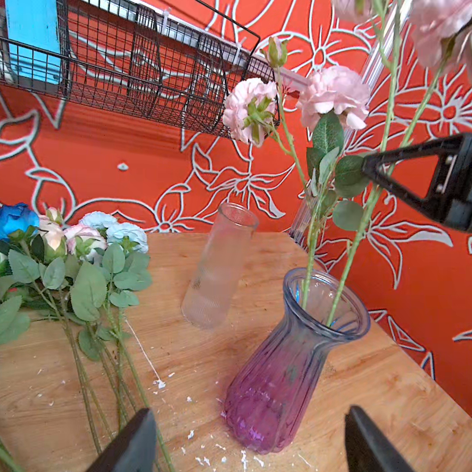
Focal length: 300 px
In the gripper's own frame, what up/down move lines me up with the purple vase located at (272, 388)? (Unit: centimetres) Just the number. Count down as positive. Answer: +20
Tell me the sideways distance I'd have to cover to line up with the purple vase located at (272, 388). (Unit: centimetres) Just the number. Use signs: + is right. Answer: +3
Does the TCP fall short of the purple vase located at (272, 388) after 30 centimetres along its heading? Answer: no
